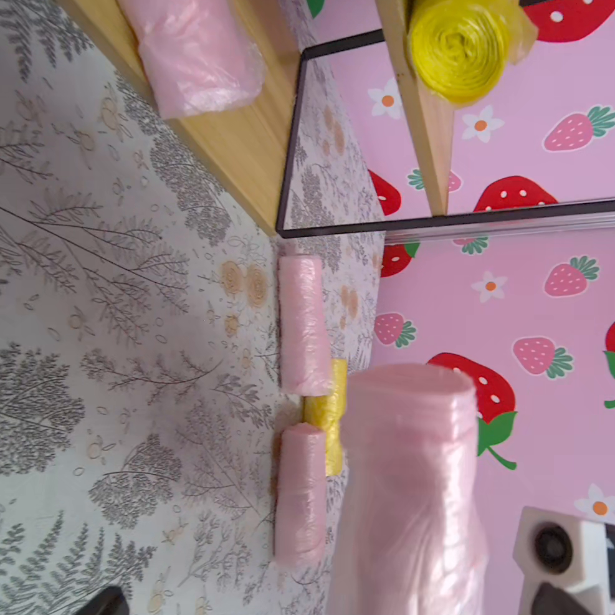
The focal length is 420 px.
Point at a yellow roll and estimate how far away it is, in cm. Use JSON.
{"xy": [323, 408], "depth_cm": 48.6}
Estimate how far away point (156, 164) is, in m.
0.287
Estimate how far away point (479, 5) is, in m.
0.197
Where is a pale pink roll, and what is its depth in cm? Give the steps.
Position in the image: (302, 442)
Edges: (277, 495), (326, 497)
Size in pixels = sqrt((326 - 277)^2 + (497 - 495)^2) = 49 px
Actual size ≈ 5.2 cm
Depth = focal length * actual size / size in pixels = 420 * 5.2 / 49 = 44.6 cm
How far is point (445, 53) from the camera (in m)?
0.221
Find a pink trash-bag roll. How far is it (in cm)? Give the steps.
Position in the image: (202, 60)
Edges: (139, 54), (235, 19)
Size in pixels = sqrt((235 - 139)^2 + (54 - 19)^2) = 102 px
Actual size ≈ 5.9 cm
Depth = focal length * actual size / size in pixels = 420 * 5.9 / 102 = 24.3 cm
